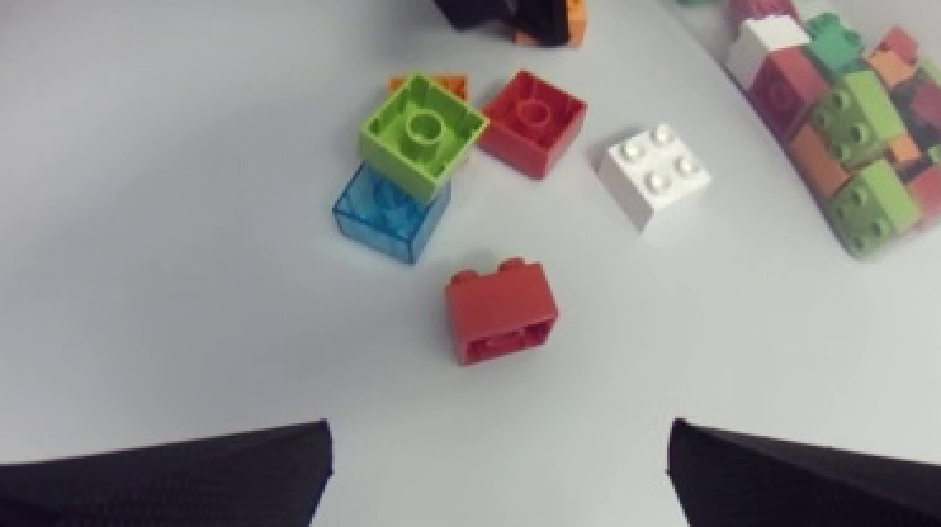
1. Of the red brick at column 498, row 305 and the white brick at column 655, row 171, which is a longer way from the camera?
the white brick
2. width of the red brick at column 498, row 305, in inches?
about 1.3 in
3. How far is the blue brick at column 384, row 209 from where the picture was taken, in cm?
about 19.8 cm
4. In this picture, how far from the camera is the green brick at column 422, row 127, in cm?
about 19.1 cm
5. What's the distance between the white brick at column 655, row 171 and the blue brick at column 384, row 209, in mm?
about 103 mm
